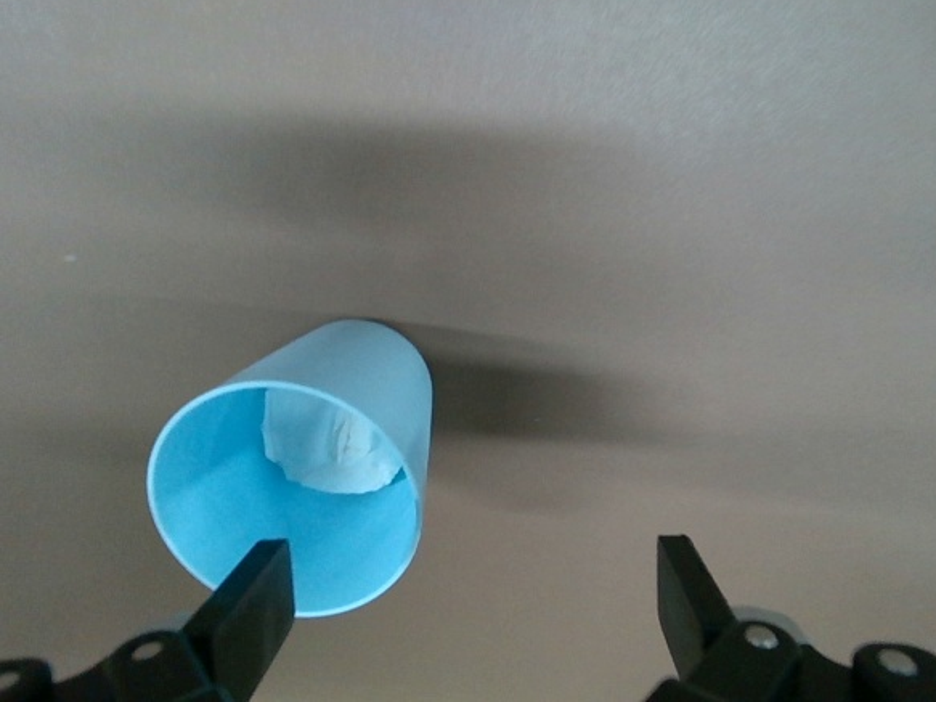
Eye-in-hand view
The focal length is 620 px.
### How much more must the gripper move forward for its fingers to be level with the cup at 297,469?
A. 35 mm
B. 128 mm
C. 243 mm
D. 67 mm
D

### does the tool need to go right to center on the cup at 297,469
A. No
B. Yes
A

